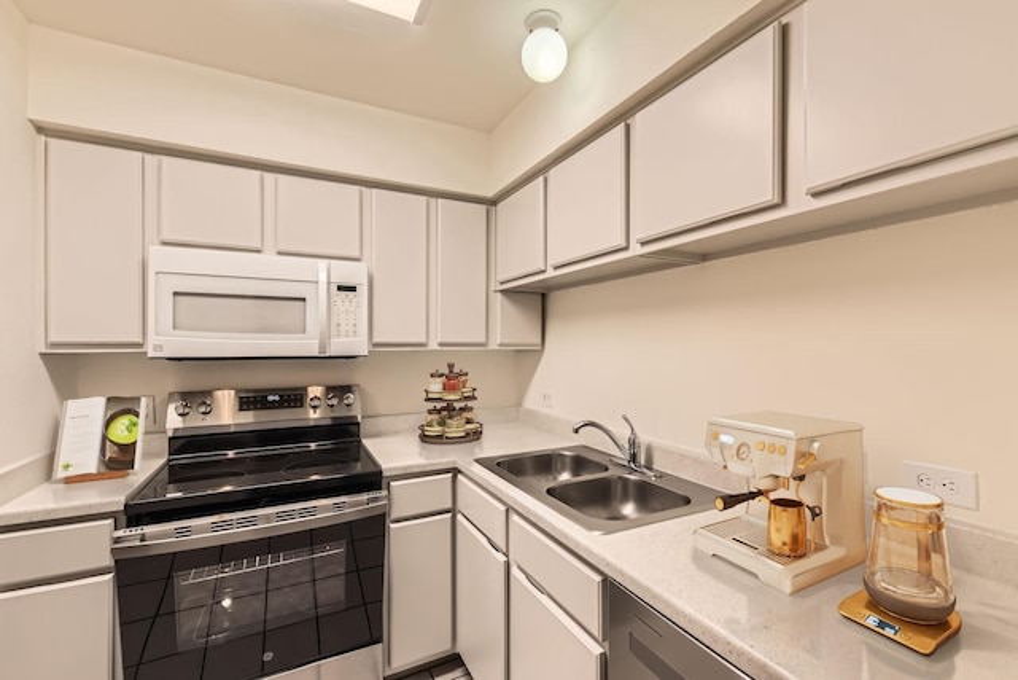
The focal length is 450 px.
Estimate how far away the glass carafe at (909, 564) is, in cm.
77.4
